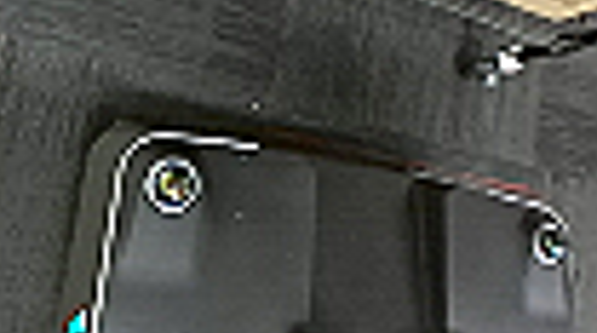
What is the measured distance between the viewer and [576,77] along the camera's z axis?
1.24 m

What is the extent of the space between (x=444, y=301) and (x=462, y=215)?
0.12 m

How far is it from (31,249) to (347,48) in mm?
635

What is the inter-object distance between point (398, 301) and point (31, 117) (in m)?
0.57

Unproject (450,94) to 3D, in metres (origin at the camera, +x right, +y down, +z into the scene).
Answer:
(0.306, -0.147, 1.071)

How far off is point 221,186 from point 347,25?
52.8 centimetres

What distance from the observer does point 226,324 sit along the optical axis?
536 mm

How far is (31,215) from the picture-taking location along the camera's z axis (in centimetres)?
71.3

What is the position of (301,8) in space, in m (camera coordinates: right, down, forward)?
(0.004, -0.286, 0.924)

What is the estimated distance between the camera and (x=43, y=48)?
725 millimetres

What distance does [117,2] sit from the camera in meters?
0.78

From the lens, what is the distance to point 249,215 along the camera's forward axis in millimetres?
568

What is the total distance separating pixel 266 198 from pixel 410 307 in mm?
249

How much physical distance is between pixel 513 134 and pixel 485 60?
7.75 inches

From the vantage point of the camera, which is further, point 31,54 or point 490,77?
point 490,77

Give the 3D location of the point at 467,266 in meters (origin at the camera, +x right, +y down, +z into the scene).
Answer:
(0.218, 0.130, 0.696)

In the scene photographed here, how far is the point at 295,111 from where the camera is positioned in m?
0.91

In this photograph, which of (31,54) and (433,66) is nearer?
(31,54)

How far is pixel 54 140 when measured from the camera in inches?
28.73

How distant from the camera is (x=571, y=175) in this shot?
1218 millimetres

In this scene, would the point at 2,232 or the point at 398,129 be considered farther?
the point at 398,129
